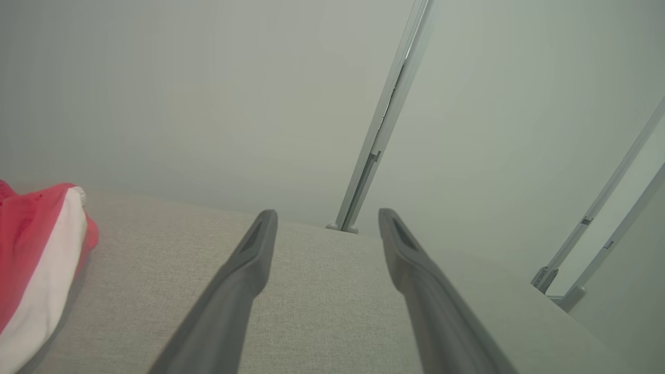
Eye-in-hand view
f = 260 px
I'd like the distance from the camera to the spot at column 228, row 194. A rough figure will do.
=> 68 centimeters
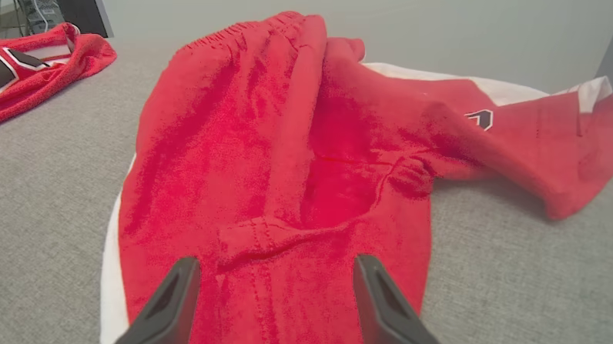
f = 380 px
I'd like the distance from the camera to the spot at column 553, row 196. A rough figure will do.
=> 17 centimeters
